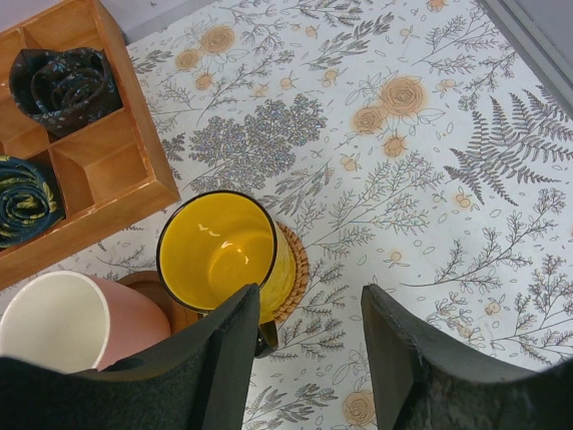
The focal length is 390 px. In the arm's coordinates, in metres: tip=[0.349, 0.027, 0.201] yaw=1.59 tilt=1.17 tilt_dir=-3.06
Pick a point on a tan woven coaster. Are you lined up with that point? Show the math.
Tan woven coaster: pixel (287, 308)
Going straight down, the gripper lands at: (350, 332)
Error right in the image ≈ -0.054 m
Error up in the image ≈ 0.021 m
Image right, in the arm's axes = (cos(yaw), sin(yaw)) = (cos(1.59), sin(1.59)) = (-0.019, 1.000)
Image up, in the arm's axes = (-sin(yaw), cos(yaw)) = (-1.000, -0.019)
Move = error right * image right + error up * image up = -0.054 * (-0.019, 1.000) + 0.021 * (-1.000, -0.019) = (-0.020, -0.054) m
Goal = tip + move = (0.349, 0.027) + (-0.020, -0.054) = (0.329, -0.027) m
Length of the move = sqrt((-0.020)^2 + (-0.054)^2) = 0.058 m
Lined up (within 0.02 m)? 0.058 >= 0.02, so no
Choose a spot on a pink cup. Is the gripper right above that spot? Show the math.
Pink cup: pixel (71, 321)
Going straight down, the gripper lands at: (350, 332)
Error right in the image ≈ -0.213 m
Error up in the image ≈ 0.006 m
Image right, in the arm's axes = (cos(yaw), sin(yaw)) = (cos(1.59), sin(1.59)) = (-0.019, 1.000)
Image up, in the arm's axes = (-sin(yaw), cos(yaw)) = (-1.000, -0.019)
Move = error right * image right + error up * image up = -0.213 * (-0.019, 1.000) + 0.006 * (-1.000, -0.019) = (-0.002, -0.213) m
Goal = tip + move = (0.349, 0.027) + (-0.002, -0.213) = (0.347, -0.186) m
Length of the move = sqrt((-0.002)^2 + (-0.213)^2) = 0.213 m
Lined up (within 0.02 m)? 0.213 >= 0.02, so no
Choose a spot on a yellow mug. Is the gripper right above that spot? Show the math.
Yellow mug: pixel (220, 245)
Going straight down, the gripper lands at: (350, 332)
Error right in the image ≈ -0.111 m
Error up in the image ≈ 0.076 m
Image right, in the arm's axes = (cos(yaw), sin(yaw)) = (cos(1.59), sin(1.59)) = (-0.019, 1.000)
Image up, in the arm's axes = (-sin(yaw), cos(yaw)) = (-1.000, -0.019)
Move = error right * image right + error up * image up = -0.111 * (-0.019, 1.000) + 0.076 * (-1.000, -0.019) = (-0.074, -0.112) m
Goal = tip + move = (0.349, 0.027) + (-0.074, -0.112) = (0.275, -0.085) m
Length of the move = sqrt((-0.074)^2 + (-0.112)^2) = 0.134 m
Lined up (within 0.02 m)? 0.134 >= 0.02, so no
